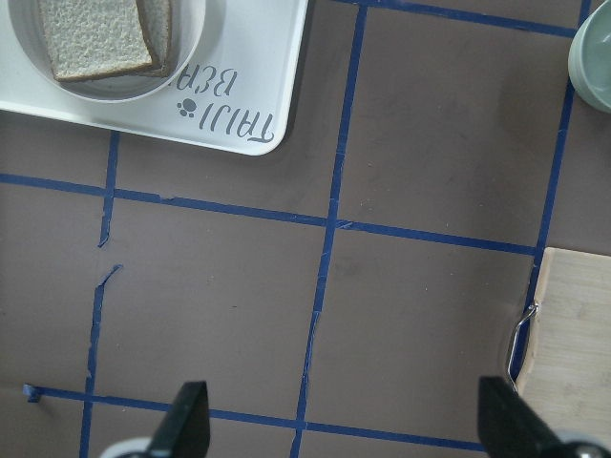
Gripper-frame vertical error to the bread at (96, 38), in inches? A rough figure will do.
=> 8 inches up
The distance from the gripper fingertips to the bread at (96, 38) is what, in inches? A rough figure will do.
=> about 17 inches
